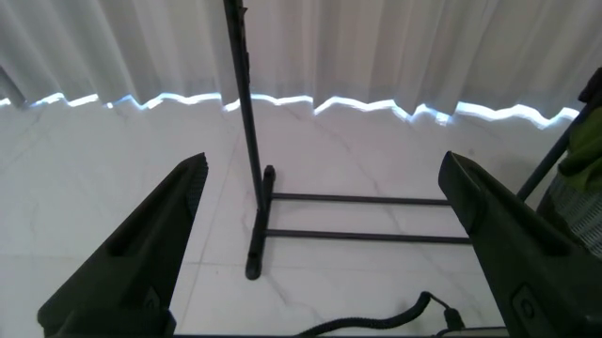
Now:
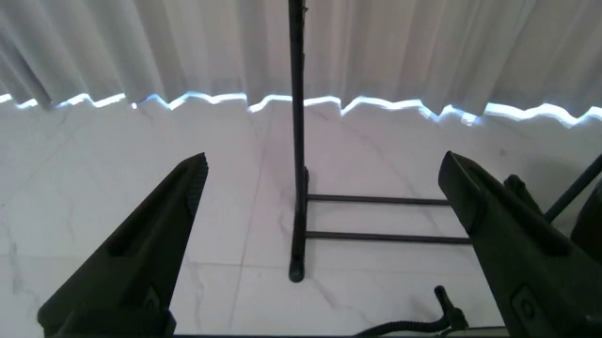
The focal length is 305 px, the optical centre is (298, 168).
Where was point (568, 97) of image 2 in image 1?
[540, 98]
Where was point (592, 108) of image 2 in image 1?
[563, 109]
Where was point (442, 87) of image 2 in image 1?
[413, 87]
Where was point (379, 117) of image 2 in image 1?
[353, 118]
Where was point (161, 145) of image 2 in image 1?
[132, 144]
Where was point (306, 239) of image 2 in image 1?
[266, 238]
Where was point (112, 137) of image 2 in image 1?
[84, 137]
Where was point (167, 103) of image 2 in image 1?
[141, 105]
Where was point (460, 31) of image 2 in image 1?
[428, 31]
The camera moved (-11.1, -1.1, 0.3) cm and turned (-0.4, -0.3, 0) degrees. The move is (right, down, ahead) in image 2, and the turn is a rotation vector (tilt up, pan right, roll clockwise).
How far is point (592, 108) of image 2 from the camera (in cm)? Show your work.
In image 1: (563, 109)
Lens distortion: small
Corrected for the turn = (563, 109) rotated by (0.4, 0.3, 0) degrees = (566, 107)
Disparity in x = 566 − 592 = -26 px
Pixels from centre = 566 − 298 = 268 px
Depth = (focal length × move right − pixels from centre × move ahead) ÷ disparity = (305 × (-11.1) − 268 × 0.3) ÷ (-26) = (-3385.5 − 80.4) ÷ (-26) = -3465.9 ÷ (-26) = 133.3 cm
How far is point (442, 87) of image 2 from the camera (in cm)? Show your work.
In image 1: (413, 87)
Lens distortion: small
Corrected for the turn = (413, 87) rotated by (0.4, 0.3, 0) degrees = (415, 85)
Disparity in x = 415 − 442 = -27 px
Pixels from centre = 415 − 298 = 117 px
Depth = (focal length × move right − pixels from centre × move ahead) ÷ disparity = (305 × (-11.1) − 117 × 0.3) ÷ (-27) = (-3385.5 − 35.1) ÷ (-27) = -3420.6 ÷ (-27) = 126.7 cm
